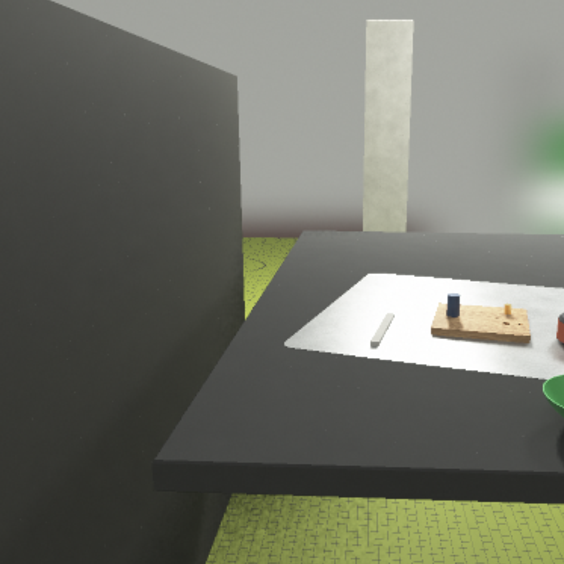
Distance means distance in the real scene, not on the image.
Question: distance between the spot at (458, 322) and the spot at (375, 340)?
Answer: 13.7 centimeters.

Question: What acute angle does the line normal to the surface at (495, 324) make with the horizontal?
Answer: 90 degrees.

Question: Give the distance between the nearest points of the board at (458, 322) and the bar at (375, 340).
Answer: 5.8 centimeters.

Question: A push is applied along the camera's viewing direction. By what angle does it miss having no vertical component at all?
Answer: 14 degrees.

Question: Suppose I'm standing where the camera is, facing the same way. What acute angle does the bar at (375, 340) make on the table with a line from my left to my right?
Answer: 71 degrees.

